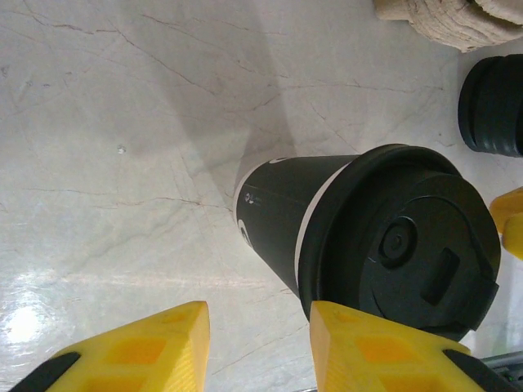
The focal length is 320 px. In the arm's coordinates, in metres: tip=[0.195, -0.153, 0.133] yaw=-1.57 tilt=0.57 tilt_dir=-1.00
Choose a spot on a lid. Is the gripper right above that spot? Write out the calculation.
Lid: pixel (413, 253)
Spot straight below the gripper: (166, 228)
Gap right in the image ≈ 0.059 m
Gap up in the image ≈ 0.012 m, ignoring height (the point only appears below the landing spot because of the viewpoint)
Image right, in the arm's axes = (cos(yaw), sin(yaw)) = (cos(-1.57), sin(-1.57)) = (0.001, -1.000)
Image up, in the arm's axes = (-sin(yaw), cos(yaw)) = (1.000, 0.001)
Move = gap right · image right + gap up · image up = 0.059 · (0.001, -1.000) + 0.012 · (1.000, 0.001) = (0.012, -0.059) m
New position = tip + move = (0.195, -0.153) + (0.012, -0.059) = (0.207, -0.212) m
Distance to move = √(0.012² + (-0.059)²) = 0.060 m
Lined up (within 0.02 m)? 0.060 ≥ 0.02, so no
